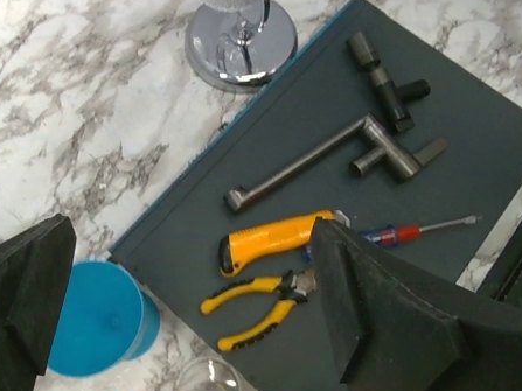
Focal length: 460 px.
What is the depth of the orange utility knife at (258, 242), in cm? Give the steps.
True size ≈ 13.0 cm
Opposite edges: (218, 261), (330, 211)
Size in the image = √((330 - 218)² + (261 - 211)²) = 123 px
Depth = focal length · true size / size in the image = 460 · 13.0 / 123 = 48.6 cm
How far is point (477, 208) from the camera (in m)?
0.49
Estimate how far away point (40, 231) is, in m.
0.12
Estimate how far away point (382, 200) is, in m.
0.49
